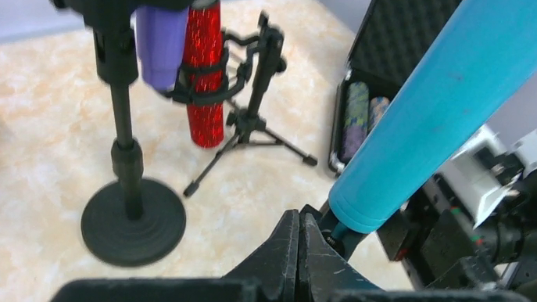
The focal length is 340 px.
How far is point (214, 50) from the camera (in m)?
0.293
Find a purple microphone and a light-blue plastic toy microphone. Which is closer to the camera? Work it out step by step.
Purple microphone: pixel (161, 24), depth ≈ 21.1 cm
Light-blue plastic toy microphone: pixel (509, 26), depth ≈ 9.1 cm
Depths: 9.1 < 21.1
Answer: light-blue plastic toy microphone
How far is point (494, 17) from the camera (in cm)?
9.2
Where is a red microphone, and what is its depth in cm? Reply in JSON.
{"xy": [202, 52], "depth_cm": 28.8}
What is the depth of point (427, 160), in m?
0.123
